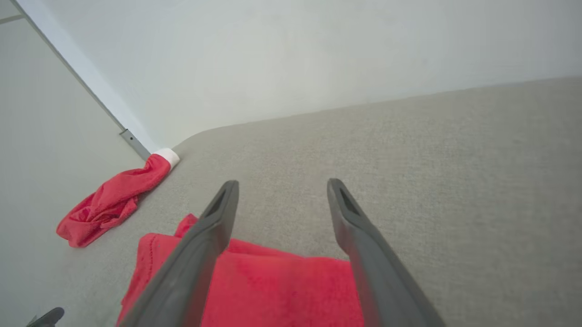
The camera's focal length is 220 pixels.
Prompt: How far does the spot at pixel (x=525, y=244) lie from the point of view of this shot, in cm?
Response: The spot at pixel (x=525, y=244) sits about 12.1 cm away.

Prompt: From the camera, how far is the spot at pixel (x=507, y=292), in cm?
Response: 10.7 cm or so.

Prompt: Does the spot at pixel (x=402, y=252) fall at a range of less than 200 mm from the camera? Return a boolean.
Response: True

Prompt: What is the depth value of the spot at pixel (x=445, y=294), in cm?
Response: Its depth is about 11.6 cm.

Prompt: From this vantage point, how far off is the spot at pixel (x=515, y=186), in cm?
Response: Looks like 15.1 cm.

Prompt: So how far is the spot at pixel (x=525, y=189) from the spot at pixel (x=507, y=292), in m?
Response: Approximately 0.081 m.

